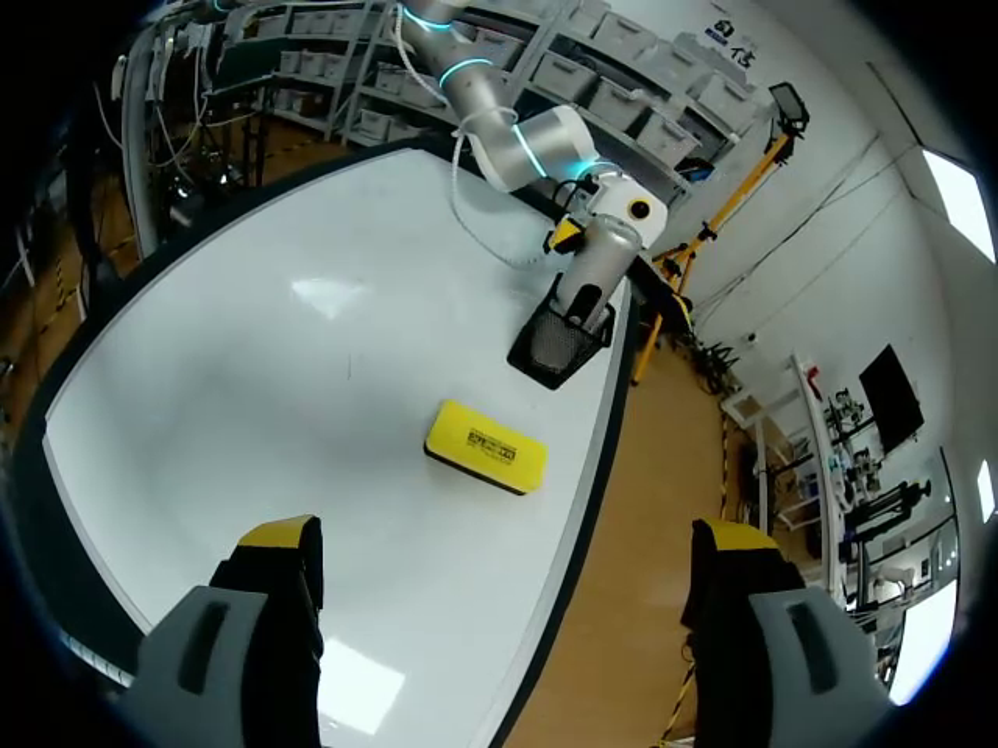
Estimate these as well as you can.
Along its longest axis, the yellow rectangular whiteboard eraser measures 0.107 m.
Looking through the camera, the yellow rectangular whiteboard eraser is about 0.279 m away.
